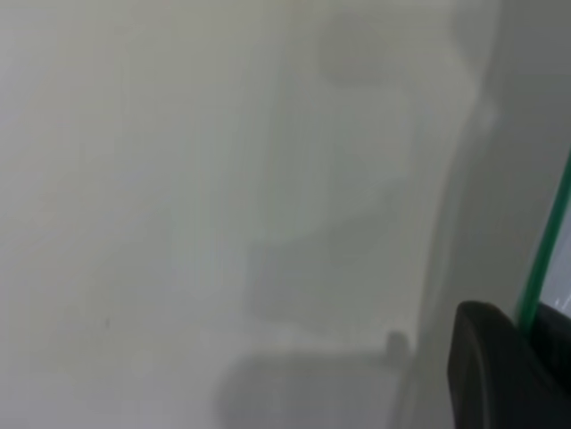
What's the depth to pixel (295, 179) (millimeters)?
199mm.
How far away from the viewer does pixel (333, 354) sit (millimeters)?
183mm.
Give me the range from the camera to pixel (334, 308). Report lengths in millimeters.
187mm.
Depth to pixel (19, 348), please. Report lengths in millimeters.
189mm.
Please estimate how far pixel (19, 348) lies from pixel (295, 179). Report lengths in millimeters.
112mm.
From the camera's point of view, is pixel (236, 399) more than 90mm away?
Yes.
